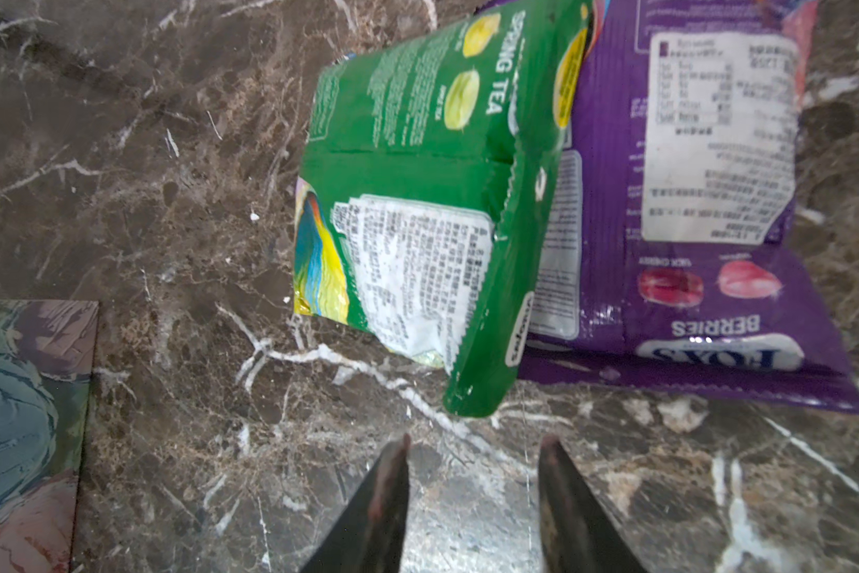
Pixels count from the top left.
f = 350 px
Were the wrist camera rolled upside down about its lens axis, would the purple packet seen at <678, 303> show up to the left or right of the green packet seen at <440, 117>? left
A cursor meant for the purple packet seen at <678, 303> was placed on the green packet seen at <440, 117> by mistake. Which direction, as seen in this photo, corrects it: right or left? right
